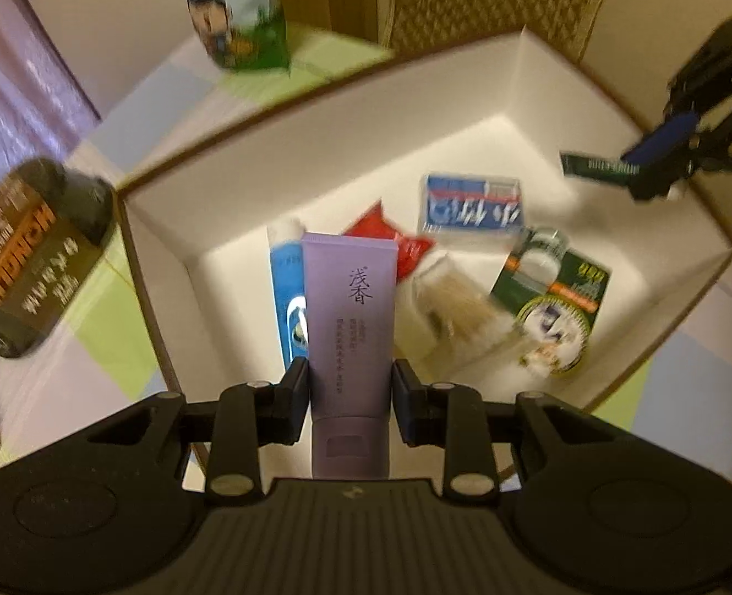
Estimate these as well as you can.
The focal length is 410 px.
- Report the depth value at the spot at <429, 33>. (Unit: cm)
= 74.7
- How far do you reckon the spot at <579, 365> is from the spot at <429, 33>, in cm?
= 77.5
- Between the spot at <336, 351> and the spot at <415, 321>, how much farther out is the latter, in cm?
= 14.2
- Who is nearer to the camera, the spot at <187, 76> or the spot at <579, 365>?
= spot at <579, 365>
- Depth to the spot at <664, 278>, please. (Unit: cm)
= 27.5
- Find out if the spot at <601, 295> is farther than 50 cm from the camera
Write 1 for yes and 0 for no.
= 0
